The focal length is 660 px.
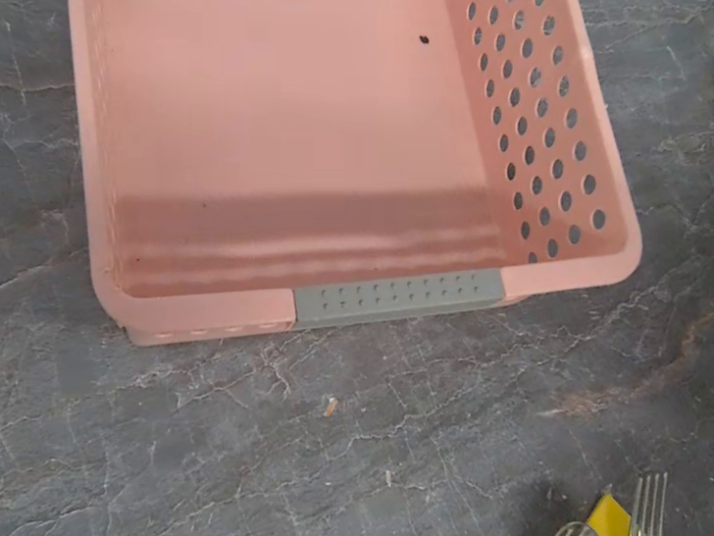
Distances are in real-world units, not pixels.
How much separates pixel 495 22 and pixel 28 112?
0.236 m

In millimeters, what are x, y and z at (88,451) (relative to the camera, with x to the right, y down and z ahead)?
(-113, 72, 263)

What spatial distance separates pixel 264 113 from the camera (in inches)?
13.17

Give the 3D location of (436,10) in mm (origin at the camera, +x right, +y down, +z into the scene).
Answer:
(43, -137, 389)

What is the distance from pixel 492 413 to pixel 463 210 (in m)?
0.098

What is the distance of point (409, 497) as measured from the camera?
29.8cm

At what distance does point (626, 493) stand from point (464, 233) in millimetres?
143

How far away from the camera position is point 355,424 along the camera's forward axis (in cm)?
30.1

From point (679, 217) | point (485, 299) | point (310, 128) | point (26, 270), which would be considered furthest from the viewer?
point (679, 217)

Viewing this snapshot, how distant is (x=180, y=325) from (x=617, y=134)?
0.981 ft

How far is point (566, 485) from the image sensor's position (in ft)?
1.061

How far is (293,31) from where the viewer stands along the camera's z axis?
35.5 centimetres

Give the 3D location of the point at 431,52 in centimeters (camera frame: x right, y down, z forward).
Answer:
(3.9, -11.2, 37.8)

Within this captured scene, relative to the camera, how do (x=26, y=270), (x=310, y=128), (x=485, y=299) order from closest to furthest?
(x=485, y=299) < (x=26, y=270) < (x=310, y=128)

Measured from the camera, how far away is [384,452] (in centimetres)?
30.1

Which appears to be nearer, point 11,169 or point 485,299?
point 485,299

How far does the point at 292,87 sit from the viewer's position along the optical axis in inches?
13.54

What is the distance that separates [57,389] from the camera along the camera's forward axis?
26.7cm

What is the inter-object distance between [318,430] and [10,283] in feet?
0.490

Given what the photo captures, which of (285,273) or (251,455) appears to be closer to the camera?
(251,455)

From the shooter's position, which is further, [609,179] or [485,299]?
[609,179]

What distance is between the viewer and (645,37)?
0.436 m

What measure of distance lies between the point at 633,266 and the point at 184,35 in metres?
0.234
